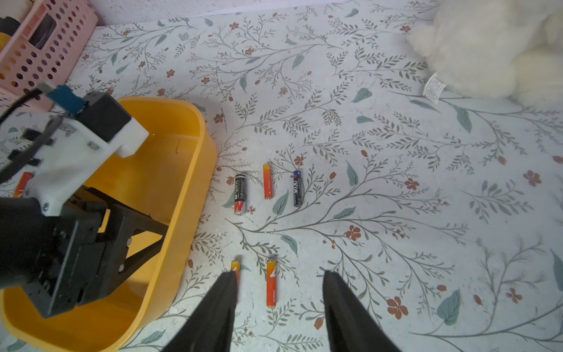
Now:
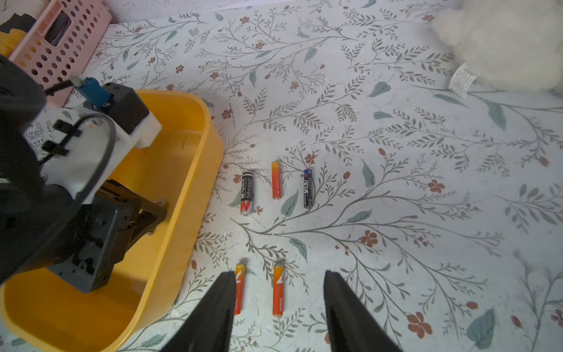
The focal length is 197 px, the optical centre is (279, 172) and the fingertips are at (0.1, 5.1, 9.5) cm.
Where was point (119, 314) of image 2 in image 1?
[119, 315]
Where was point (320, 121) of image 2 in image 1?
[308, 125]
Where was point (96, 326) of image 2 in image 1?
[98, 327]
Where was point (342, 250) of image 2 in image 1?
[329, 245]
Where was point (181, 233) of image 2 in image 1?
[180, 234]
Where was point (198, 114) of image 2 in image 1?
[192, 119]
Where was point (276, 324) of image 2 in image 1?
[270, 314]
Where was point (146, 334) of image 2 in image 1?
[146, 331]
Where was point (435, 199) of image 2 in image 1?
[411, 196]
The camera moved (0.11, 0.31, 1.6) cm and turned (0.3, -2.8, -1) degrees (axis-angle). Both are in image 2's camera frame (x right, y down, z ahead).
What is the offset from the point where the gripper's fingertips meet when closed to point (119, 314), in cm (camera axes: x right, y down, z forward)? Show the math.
In image 1: (119, 315)
Lens distortion: small
With the camera's turn undone = (119, 315) rotated by (-0.3, 2.8, 1) degrees = (131, 309)
Disparity in x = 131 - 119 = 12 px
Pixels from centre = 131 - 279 = -148 px
Depth = (focal length · move right - pixels from centre · move ahead) / disparity = (197 · 0.11 - (-148) · 1.6) / 12 = (21.67 - (-236.8)) / 12 = 258.47 / 12 = 21.5 cm
Right of the camera ≈ -17.4 cm
Down from the camera ≈ 14.5 cm
Offset = (right, down, depth) - fingertips = (-17.4, 14.5, 21.5) - (0.1, 5.1, 9.5) = (-17.5, 9.4, 12.0) cm
Between the fingers? no
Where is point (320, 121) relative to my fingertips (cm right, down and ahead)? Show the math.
In image 1: (308, 125)
Lens distortion: small
With the camera's turn undone = (308, 125) rotated by (-0.3, 2.8, 1) degrees = (319, 126)
Disparity in y = 126 - 121 = 5 px, too small to triangulate
Depth ≈ 26.5 cm
Right of the camera ≈ 5.6 cm
Down from the camera ≈ -6.3 cm
Offset = (right, down, depth) - fingertips = (5.6, -6.3, 26.5) - (0.1, 5.1, 9.5) = (5.5, -11.4, 17.0) cm
Between the fingers? no
